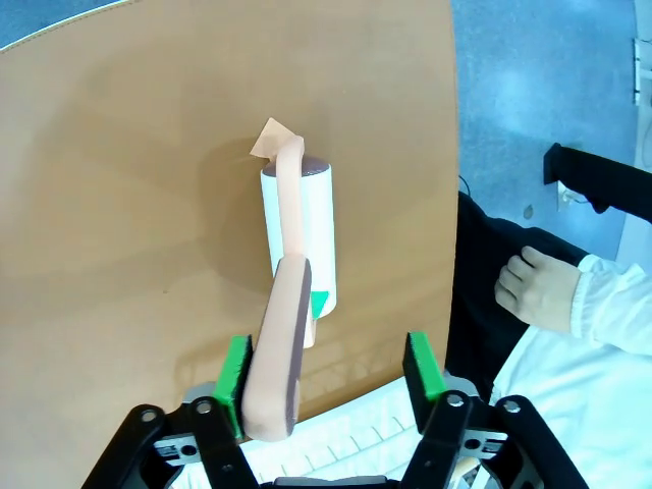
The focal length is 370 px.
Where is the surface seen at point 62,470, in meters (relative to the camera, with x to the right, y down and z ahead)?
(-0.268, 0.224, 0.258)

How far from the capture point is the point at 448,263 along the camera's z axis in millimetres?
345

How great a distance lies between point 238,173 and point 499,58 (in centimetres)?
136.8

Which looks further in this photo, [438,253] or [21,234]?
[438,253]

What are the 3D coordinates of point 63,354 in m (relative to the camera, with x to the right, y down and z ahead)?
(-0.198, 0.079, 0.223)

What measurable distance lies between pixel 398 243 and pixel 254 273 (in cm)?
12.4

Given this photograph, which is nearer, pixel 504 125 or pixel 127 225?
pixel 127 225

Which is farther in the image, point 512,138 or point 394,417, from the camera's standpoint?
point 512,138

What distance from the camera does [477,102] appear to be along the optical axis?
1209 millimetres

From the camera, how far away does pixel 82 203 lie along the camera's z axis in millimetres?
194

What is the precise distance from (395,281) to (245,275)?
0.449 feet

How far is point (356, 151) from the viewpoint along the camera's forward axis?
0.258 meters

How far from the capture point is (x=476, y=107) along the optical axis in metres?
1.217

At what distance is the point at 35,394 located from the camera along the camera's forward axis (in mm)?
221

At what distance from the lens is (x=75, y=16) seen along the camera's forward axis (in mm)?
147

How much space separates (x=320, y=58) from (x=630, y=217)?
3151 mm

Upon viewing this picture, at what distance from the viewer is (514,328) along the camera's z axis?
480 millimetres

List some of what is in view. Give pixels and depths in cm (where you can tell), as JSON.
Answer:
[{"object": "table", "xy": [123, 204], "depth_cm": 20.7}, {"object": "handle", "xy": [277, 351]}, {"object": "roller", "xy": [297, 229]}]
